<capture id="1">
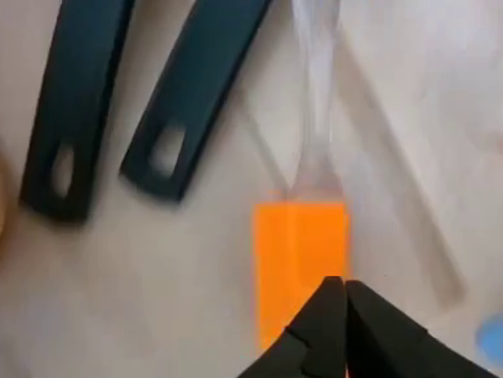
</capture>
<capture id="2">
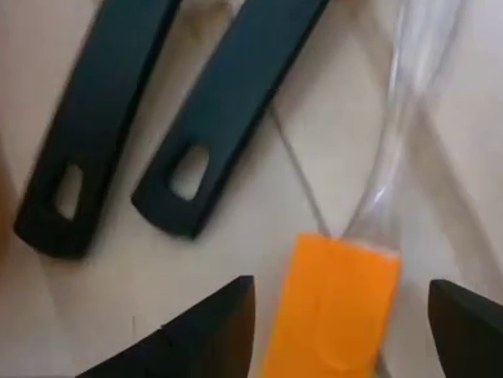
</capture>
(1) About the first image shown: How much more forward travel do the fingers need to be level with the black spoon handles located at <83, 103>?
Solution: 5.6 cm.
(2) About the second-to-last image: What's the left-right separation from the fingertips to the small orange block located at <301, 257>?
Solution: My estimate is 1.2 cm to the left.
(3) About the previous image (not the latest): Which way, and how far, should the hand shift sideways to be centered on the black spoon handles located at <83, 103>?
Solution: About 8.9 cm to the left.
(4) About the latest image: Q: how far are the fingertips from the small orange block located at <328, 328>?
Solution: I estimate 2.1 cm.
